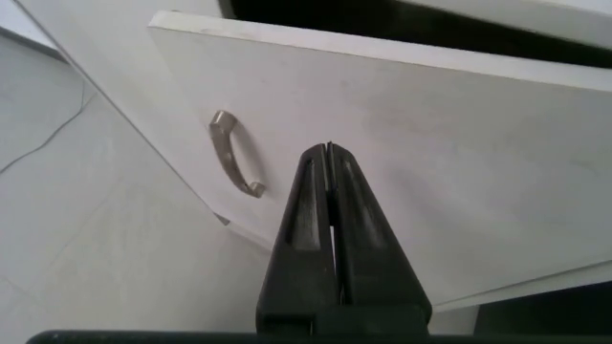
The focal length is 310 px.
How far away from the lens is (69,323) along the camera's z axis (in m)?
0.800

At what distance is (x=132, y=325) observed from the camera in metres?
0.779

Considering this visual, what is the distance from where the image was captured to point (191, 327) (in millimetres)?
765

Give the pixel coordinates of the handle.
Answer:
[228, 157]

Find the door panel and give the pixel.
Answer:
[459,163]

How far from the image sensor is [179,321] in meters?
0.768

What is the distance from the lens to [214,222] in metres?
0.885
